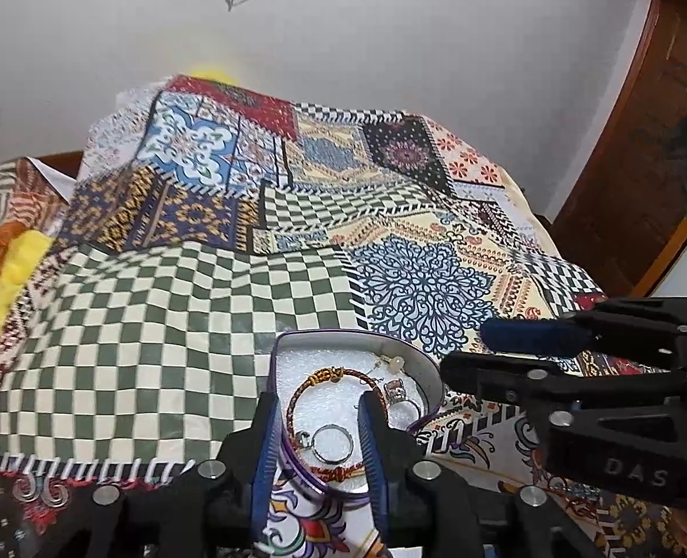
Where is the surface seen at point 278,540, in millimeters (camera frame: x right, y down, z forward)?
(-30, 126, 136)

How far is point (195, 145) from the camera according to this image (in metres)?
0.41

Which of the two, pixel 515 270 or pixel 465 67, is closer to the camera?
pixel 515 270

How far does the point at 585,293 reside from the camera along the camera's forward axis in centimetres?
35.8

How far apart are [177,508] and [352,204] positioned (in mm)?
380

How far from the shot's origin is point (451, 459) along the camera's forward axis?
0.18 metres

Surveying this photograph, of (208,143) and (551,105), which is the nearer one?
(208,143)

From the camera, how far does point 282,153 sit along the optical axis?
0.52 metres

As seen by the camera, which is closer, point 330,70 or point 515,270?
point 515,270

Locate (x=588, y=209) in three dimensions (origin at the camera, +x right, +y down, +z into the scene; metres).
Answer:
(1.453, -0.448, 1.712)

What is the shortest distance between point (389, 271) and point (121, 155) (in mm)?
358

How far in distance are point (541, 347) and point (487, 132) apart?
5.663 ft

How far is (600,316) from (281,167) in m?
0.43

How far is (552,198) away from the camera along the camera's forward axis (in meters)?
2.00

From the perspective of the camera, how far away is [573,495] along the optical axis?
0.483ft

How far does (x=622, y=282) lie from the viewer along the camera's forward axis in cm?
147.9

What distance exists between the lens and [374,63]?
1202 millimetres

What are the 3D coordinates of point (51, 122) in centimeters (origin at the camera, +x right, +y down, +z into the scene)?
(-108.6, -63.9, 90.7)

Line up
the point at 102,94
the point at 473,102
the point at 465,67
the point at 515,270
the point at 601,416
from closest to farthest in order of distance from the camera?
the point at 601,416
the point at 515,270
the point at 102,94
the point at 465,67
the point at 473,102

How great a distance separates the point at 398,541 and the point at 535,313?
25.0 cm

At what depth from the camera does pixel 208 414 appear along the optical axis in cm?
17.6

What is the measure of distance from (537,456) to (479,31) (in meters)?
1.61

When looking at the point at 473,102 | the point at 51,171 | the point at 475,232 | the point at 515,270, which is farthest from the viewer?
the point at 473,102
